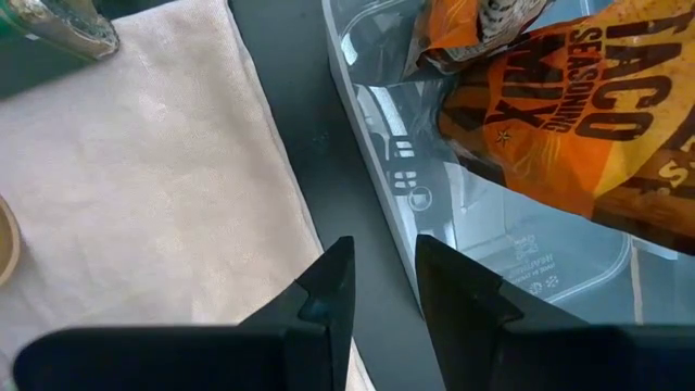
Side of the beige cloth at [142, 185] with respect to the end effector: left or right?
=> left
If we only count the gripper's forward direction, how far is the beige cloth at [142, 185] from the fingertips?
=> 46 mm
